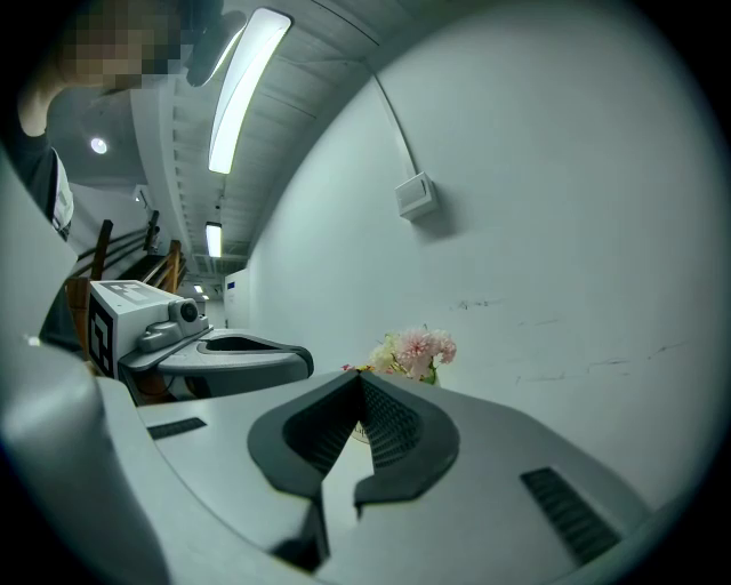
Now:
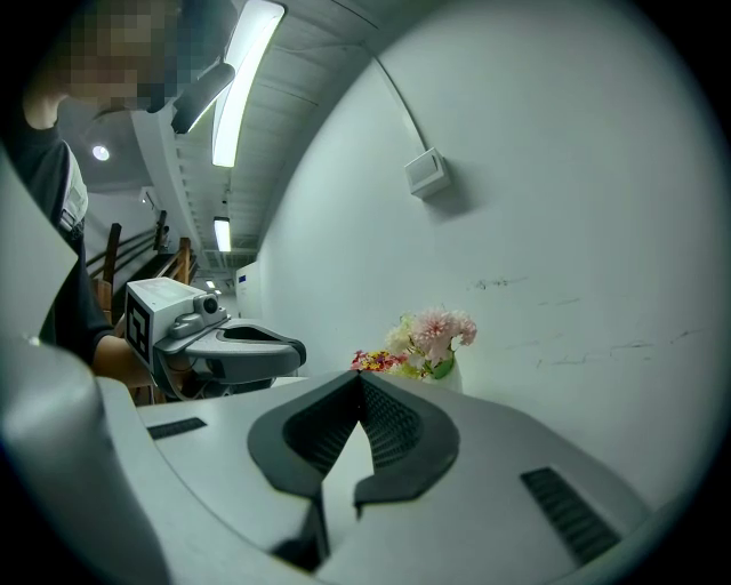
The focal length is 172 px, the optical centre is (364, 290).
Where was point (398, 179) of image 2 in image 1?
[388, 200]
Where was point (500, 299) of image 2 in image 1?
[481, 319]
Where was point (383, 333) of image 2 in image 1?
[368, 350]
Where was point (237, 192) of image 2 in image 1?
[230, 198]
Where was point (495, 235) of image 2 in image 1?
[477, 259]
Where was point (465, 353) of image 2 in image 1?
[445, 371]
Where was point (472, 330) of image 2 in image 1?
[451, 350]
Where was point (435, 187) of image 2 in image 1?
[423, 210]
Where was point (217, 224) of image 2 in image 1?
[209, 229]
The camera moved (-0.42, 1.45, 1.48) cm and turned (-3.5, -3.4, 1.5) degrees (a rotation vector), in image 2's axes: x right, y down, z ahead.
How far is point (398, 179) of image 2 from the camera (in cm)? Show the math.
Same point in image 1: (388, 200)
Lens distortion: too large to triangulate
Estimated depth ≈ 41.8 cm
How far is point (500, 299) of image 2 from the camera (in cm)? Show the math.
Same point in image 1: (481, 319)
Lens distortion: too large to triangulate
Estimated depth ≈ 25.8 cm
